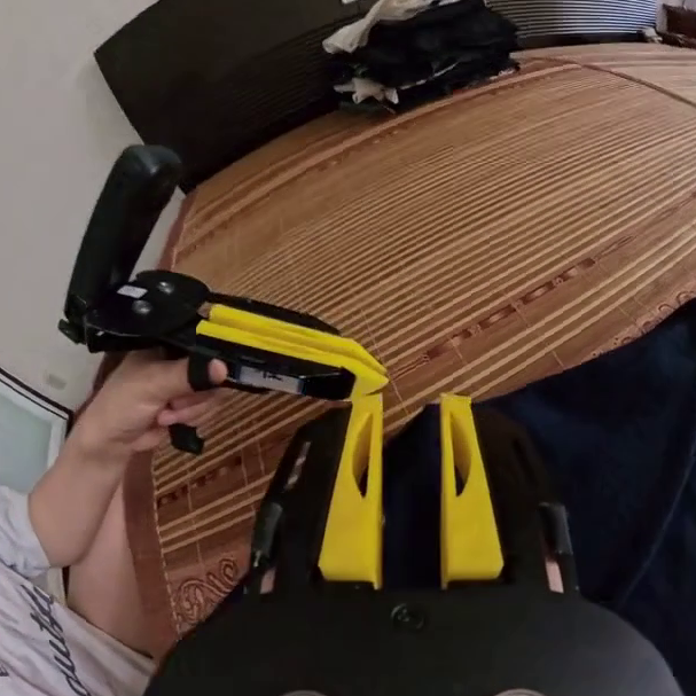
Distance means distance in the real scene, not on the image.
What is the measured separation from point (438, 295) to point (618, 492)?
0.296m

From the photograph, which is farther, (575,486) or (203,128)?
(203,128)

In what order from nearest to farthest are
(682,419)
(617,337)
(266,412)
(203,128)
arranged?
(682,419) < (617,337) < (266,412) < (203,128)

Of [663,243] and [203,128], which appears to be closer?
[663,243]

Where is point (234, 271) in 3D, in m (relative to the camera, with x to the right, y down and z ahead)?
(-0.227, -0.150, 0.619)

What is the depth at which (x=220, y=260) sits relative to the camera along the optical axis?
0.668m

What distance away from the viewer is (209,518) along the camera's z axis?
367 mm

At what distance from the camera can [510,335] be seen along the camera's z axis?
318mm

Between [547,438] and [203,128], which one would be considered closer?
[547,438]

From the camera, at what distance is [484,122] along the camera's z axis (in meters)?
0.573

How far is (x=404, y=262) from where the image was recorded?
440 mm

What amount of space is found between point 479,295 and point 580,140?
440 millimetres

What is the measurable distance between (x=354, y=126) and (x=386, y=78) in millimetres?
175

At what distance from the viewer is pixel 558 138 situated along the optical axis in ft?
1.503

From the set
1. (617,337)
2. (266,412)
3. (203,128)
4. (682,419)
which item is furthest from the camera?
(203,128)

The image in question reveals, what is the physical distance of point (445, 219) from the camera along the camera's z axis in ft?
1.484

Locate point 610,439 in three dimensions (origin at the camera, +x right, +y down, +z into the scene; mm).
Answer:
(224, 80, 210)

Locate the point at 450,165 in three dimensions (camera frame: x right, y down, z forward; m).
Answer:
(0.176, -0.343, 0.527)

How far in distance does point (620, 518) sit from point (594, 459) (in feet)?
0.191

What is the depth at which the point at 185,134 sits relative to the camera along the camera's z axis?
110.9 centimetres

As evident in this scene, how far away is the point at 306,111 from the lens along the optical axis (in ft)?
3.664

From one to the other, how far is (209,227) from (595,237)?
860mm

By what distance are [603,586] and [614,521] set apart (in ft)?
0.185
